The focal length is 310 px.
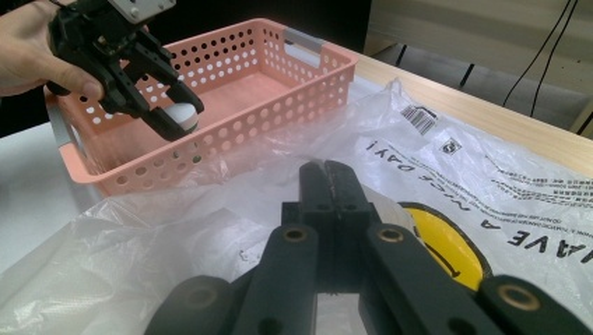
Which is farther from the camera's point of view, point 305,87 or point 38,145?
point 38,145

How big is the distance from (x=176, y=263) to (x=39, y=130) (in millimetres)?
341

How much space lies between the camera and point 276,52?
0.45m

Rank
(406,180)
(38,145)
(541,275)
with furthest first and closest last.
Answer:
(38,145)
(406,180)
(541,275)

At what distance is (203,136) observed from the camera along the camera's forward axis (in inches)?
10.29

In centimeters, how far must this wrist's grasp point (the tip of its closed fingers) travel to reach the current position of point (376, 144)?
22.4

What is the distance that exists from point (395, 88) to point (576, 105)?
1.63 m

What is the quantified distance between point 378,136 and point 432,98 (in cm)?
17.9

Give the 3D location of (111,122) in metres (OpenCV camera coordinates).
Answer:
(-0.243, -0.059, 0.397)

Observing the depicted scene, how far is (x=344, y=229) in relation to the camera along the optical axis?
0.256ft

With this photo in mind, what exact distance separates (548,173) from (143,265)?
0.36 meters

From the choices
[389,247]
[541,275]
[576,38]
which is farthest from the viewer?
[576,38]

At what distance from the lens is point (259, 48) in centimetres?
47.4

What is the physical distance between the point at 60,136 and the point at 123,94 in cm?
6.3

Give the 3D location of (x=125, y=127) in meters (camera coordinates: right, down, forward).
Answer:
(-0.229, -0.053, 0.406)

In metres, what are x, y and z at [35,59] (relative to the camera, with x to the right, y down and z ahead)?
(-0.204, -0.084, 0.236)

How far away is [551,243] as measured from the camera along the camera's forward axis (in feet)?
0.74

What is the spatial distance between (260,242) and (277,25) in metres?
0.31

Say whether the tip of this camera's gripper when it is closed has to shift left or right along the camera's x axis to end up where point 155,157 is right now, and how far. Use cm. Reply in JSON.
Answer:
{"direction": "left", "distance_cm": 11.9}

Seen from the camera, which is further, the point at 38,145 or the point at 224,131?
the point at 38,145

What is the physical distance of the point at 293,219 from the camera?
0.291ft

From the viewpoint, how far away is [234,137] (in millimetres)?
287

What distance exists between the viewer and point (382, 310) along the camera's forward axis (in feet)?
0.21

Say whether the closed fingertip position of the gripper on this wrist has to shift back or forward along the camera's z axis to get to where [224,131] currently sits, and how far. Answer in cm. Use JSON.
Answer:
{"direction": "forward", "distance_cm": 16.3}

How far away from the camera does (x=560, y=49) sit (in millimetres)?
1103

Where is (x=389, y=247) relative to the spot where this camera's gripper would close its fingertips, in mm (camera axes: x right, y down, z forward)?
(11, 11, -48)

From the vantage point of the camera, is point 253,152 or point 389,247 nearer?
point 389,247
